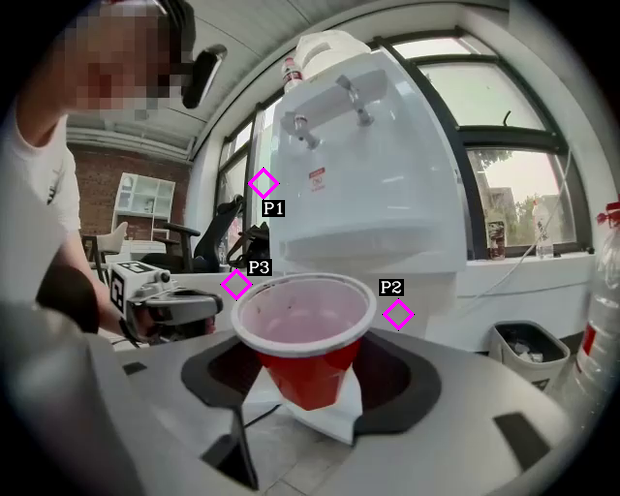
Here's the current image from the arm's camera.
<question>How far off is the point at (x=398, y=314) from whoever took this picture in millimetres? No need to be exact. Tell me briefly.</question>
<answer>It's 173 millimetres away.</answer>
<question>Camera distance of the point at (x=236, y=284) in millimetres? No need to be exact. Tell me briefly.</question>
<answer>Maybe 261 millimetres.</answer>
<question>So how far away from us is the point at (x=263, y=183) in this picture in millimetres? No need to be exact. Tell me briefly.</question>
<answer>It's about 1343 millimetres away.</answer>
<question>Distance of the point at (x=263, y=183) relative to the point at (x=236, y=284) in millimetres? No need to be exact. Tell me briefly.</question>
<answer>It's about 1348 millimetres.</answer>
